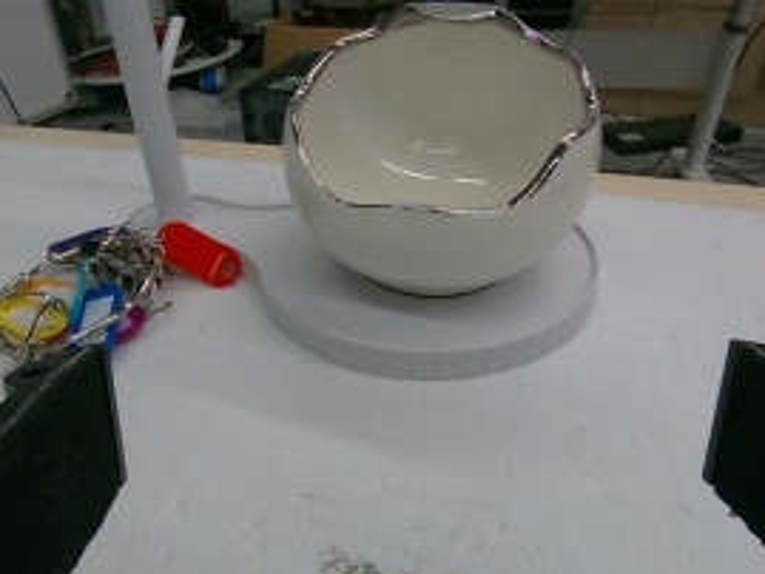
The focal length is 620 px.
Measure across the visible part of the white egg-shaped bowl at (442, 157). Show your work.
Real size ≈ 13.6 cm
Edge pixels: (315, 66), (569, 232)
Size in pixels = √((569 - 315)² + (232 - 66)²) = 303 px
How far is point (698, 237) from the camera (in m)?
0.336
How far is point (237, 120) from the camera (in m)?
2.516
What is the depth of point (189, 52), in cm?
277.3
